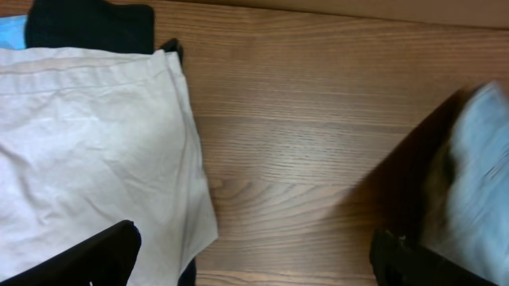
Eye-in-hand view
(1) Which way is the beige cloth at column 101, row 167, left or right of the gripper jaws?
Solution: left
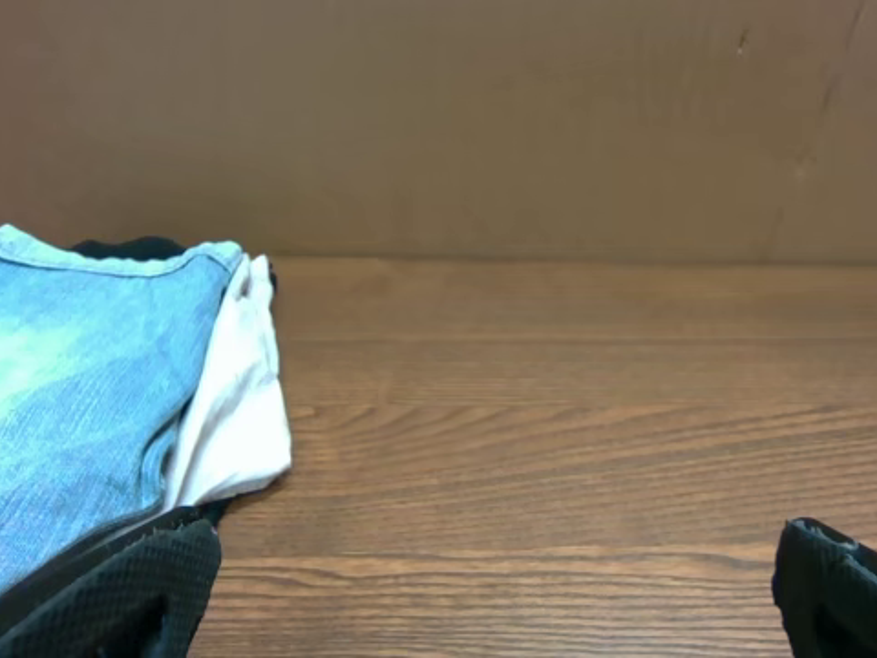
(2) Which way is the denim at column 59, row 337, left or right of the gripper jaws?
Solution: left
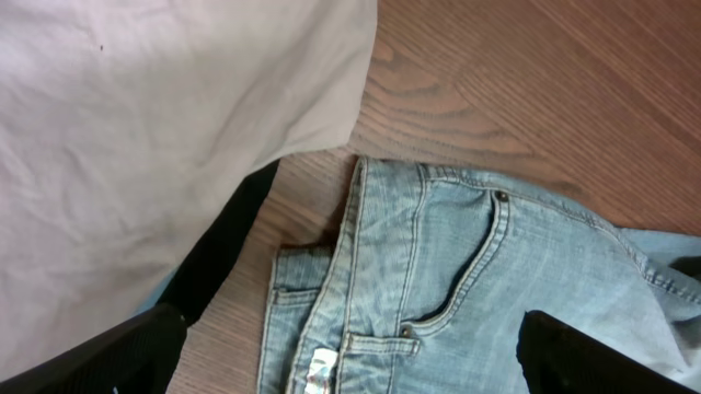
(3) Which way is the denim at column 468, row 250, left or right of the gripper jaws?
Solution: right
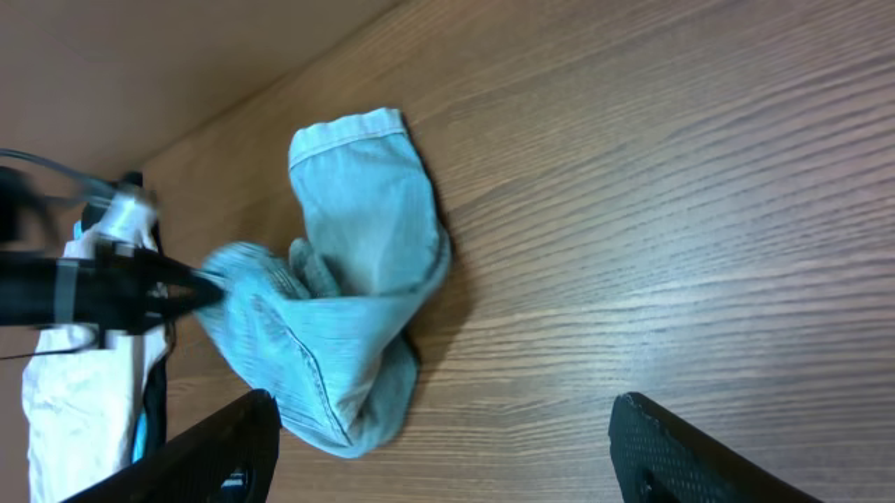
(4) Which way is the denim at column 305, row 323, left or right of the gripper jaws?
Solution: left
